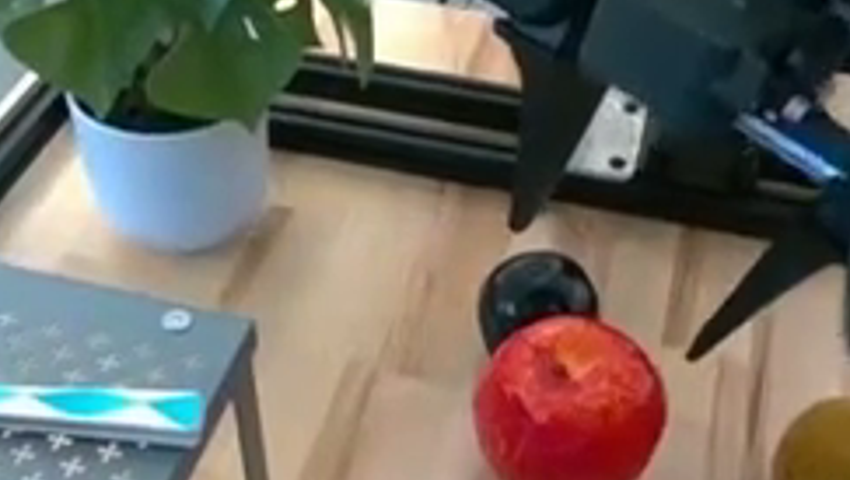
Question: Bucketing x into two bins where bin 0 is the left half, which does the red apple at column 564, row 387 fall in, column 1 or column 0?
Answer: Column 1.

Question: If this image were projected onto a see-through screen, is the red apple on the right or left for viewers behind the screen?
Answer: Left.

